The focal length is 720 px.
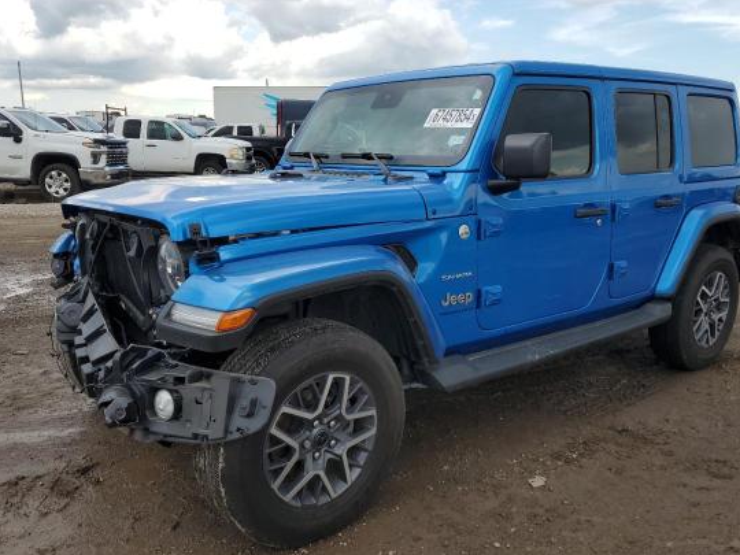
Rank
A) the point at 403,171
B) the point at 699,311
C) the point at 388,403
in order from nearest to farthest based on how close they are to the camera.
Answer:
the point at 388,403
the point at 403,171
the point at 699,311

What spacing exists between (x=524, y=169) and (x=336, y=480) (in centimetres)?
167

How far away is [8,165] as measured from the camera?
14536mm

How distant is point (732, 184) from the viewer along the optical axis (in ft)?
17.4

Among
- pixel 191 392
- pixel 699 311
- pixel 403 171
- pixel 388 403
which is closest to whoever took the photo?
pixel 191 392

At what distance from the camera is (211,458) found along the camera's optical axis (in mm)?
2776

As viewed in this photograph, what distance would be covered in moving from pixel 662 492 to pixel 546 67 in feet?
7.52

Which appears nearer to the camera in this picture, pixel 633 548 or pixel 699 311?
pixel 633 548

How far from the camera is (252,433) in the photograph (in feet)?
8.89

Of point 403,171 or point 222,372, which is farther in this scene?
point 403,171

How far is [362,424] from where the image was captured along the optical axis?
315cm

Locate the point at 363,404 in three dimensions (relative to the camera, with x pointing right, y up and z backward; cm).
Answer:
(-3, -55, -311)

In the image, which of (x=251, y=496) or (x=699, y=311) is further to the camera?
(x=699, y=311)

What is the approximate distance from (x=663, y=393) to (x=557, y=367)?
78 centimetres

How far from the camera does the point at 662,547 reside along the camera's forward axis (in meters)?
2.99

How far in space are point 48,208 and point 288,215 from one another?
1230 cm

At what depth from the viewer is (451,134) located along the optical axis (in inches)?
145

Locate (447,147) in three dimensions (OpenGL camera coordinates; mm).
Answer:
(395, 664, -3664)

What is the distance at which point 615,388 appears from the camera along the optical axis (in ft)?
15.9

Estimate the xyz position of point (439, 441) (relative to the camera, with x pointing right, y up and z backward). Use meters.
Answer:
(0.39, -0.92, -4.02)

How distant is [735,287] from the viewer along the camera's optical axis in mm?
5310

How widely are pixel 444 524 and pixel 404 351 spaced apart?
0.82 metres

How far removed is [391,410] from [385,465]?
0.87 ft
